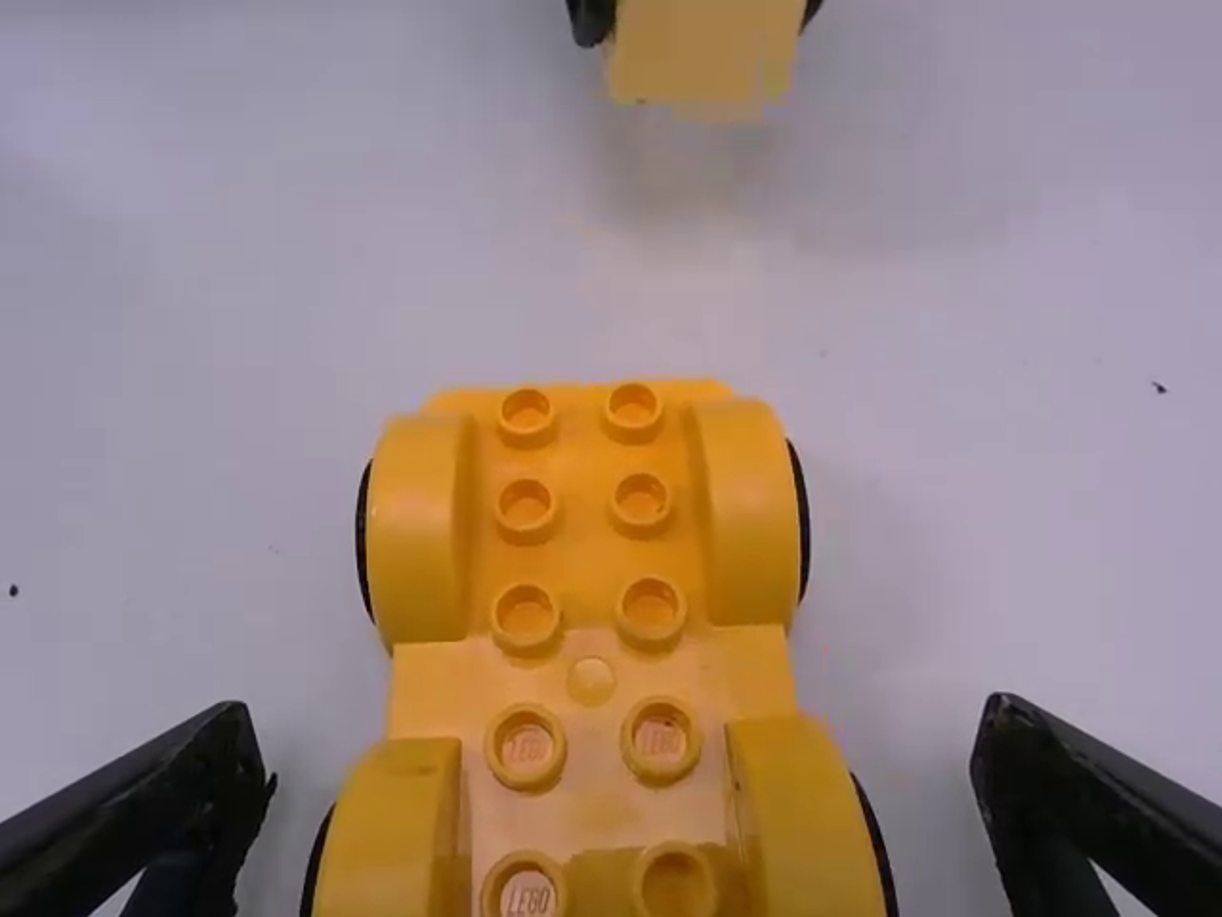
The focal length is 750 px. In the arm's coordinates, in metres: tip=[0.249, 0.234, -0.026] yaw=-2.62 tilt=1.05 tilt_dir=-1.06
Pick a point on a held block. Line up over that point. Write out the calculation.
Held block: pixel (703, 48)
Going straight down, the gripper lands at: (618, 741)
Offset right in the picture ≈ 0.015 m
Offset up in the picture ≈ 0.109 m
Picture right, in the arm's axes = (cos(yaw), sin(yaw)) = (cos(-2.62), sin(-2.62)) = (-0.867, -0.498)
Picture up, in the arm's axes = (-sin(yaw), cos(yaw)) = (0.498, -0.867)
Move = offset right × picture right + offset up × picture up = 0.015 × (-0.867, -0.498) + 0.109 × (0.498, -0.867) = (0.041, -0.102) m
New position = tip + move = (0.249, 0.234) + (0.041, -0.102) = (0.290, 0.132) m
Distance to move = √(0.041² + (-0.102)²) = 0.110 m
Lined up before moving (within 0.02 m)? 0.110 ≥ 0.02, so no
